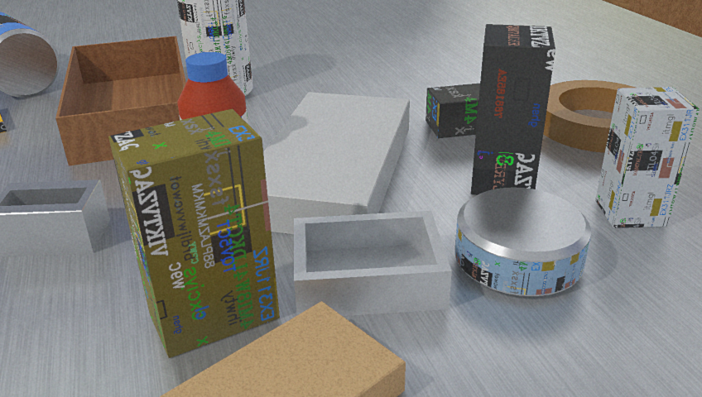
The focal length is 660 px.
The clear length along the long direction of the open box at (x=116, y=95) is 7.7 in.
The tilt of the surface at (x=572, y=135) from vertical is 0 degrees.
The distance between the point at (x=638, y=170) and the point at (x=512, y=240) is 4.6 in.
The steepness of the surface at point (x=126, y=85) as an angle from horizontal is 0 degrees.
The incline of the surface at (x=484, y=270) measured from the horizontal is 90 degrees.
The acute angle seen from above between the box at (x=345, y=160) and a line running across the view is 77 degrees.
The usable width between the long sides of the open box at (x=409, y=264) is 2.1 in.
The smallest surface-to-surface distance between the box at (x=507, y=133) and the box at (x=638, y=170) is 1.8 in.
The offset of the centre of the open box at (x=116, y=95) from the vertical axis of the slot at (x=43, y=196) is 8.8 in.
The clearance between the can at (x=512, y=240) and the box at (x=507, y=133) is 1.5 in.
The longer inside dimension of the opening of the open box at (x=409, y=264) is 3.1 in.
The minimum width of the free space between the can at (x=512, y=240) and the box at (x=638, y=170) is 1.7 in.
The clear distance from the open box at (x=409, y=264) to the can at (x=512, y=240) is 0.5 in.
